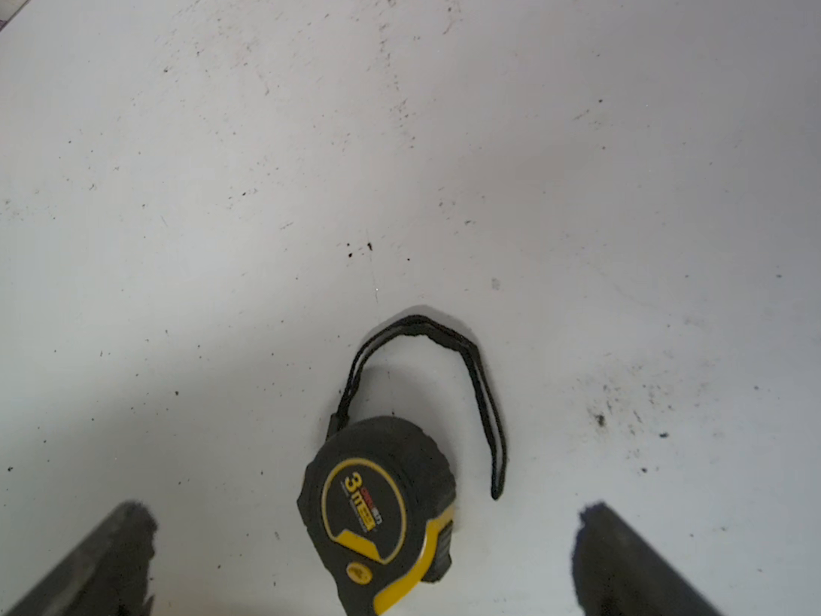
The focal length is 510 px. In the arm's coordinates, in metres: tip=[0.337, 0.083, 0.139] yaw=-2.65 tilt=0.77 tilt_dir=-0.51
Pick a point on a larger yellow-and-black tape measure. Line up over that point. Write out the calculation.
Larger yellow-and-black tape measure: at (380, 492)
Spot straight below the gripper: (504, 424)
Offset right in the image ≈ -0.042 m
Offset up in the image ≈ -0.024 m
Image right, in the arm's axes = (cos(yaw), sin(yaw)) = (cos(-2.65), sin(-2.65)) = (-0.882, -0.472)
Image up, in the arm's axes = (-sin(yaw), cos(yaw)) = (0.472, -0.882)
Move = offset right * image right + offset up * image up = -0.042 * (-0.882, -0.472) + (-0.024) * (0.472, -0.882) = (0.026, 0.041) m
Target = tip + move = (0.337, 0.083) + (0.026, 0.041) = (0.363, 0.124) m
Length of the move = sqrt(0.026^2 + 0.041^2) = 0.049 m
Lined up to begin with (within 0.02 m)? 0.049 >= 0.02, so no
